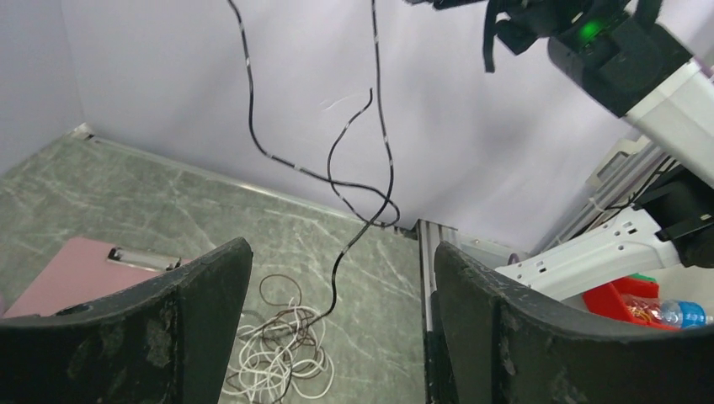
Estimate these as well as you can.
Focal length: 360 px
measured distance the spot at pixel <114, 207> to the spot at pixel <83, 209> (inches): 1.6
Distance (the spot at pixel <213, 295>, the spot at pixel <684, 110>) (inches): 14.0
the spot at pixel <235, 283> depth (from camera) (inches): 5.1
